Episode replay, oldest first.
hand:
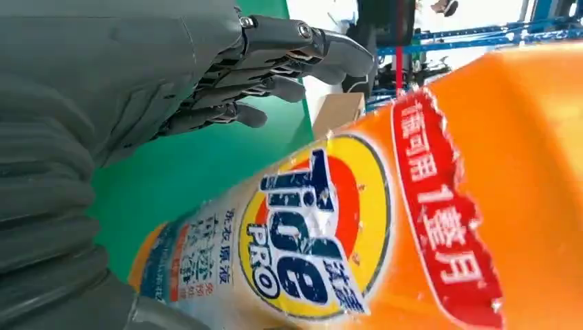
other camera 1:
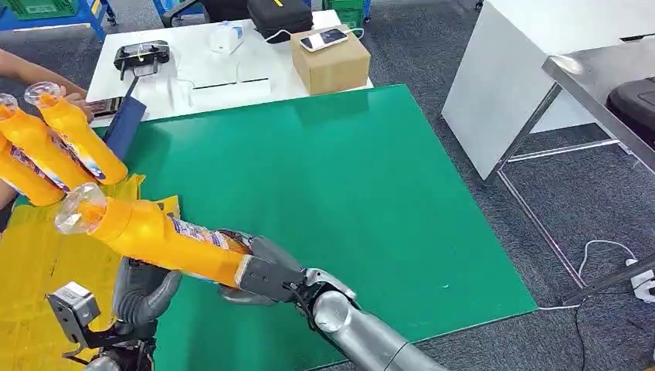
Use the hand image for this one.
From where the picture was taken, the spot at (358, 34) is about 1.166 metres away.
